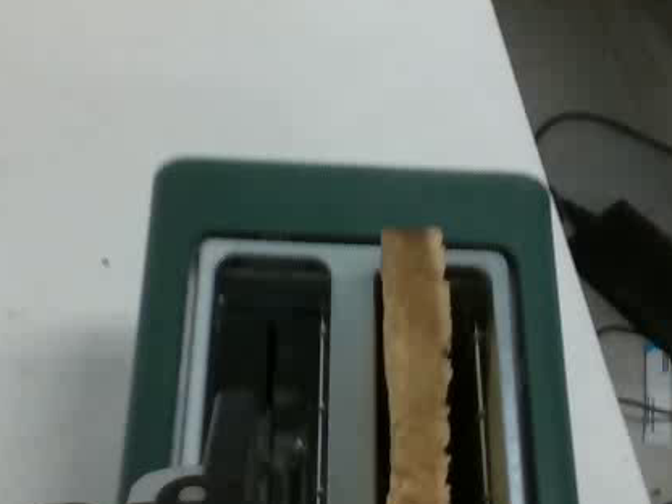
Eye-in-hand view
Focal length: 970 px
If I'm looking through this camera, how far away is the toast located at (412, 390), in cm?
21.8
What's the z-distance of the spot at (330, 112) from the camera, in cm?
53.7
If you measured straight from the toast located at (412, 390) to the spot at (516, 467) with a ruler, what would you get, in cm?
6.8
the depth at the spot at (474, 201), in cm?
31.1
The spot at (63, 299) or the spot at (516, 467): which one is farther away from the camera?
spot at (63, 299)
